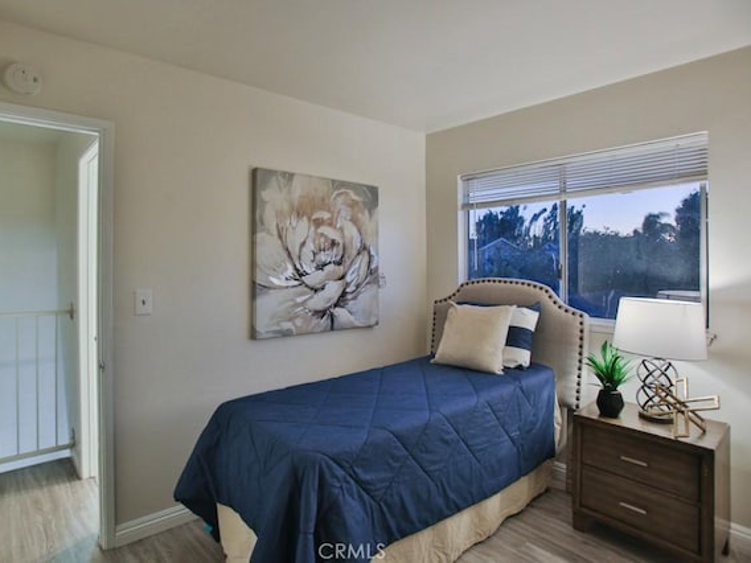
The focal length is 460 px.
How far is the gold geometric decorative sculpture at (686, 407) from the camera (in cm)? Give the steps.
Endpoints: (650, 390), (704, 419)
True size ≈ 29.9 cm
Size in pixels = sqrt((704 - 650)^2 + (419 - 390)^2) = 61 px
Distance from the camera = focal length * true size / size in pixels = 460 * 29.9 / 61 = 225.5 cm
